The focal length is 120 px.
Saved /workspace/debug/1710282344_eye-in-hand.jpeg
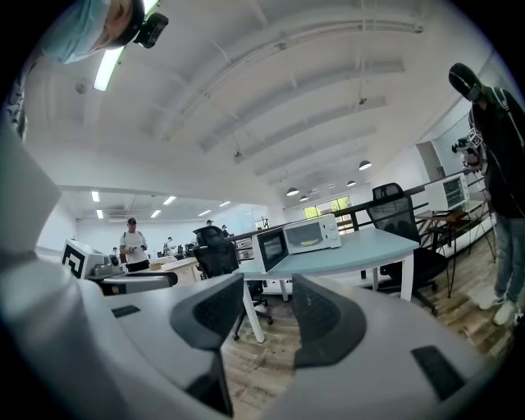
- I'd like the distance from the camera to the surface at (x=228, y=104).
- 2.11m.
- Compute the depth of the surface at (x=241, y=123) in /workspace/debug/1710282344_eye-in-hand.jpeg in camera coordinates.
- 2.65m.
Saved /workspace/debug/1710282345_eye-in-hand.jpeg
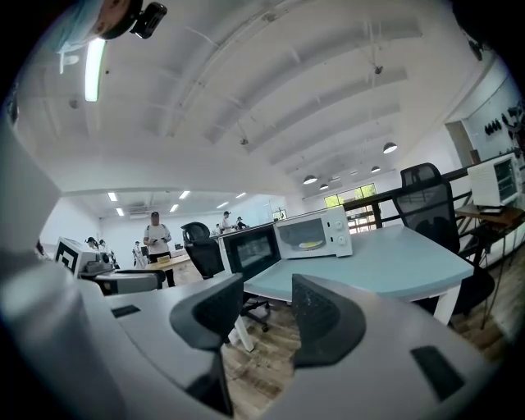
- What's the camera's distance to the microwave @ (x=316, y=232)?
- 0.67m.
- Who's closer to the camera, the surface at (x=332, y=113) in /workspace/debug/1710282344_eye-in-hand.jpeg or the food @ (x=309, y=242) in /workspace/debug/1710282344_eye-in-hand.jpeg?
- The food @ (x=309, y=242) in /workspace/debug/1710282344_eye-in-hand.jpeg.
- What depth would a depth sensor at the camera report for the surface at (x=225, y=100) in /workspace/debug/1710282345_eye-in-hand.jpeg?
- 2.04m.
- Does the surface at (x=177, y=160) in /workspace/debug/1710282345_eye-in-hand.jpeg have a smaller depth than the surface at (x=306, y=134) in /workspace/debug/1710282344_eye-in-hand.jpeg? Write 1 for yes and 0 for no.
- 1
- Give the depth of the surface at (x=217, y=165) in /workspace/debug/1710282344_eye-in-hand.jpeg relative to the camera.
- 3.83m.
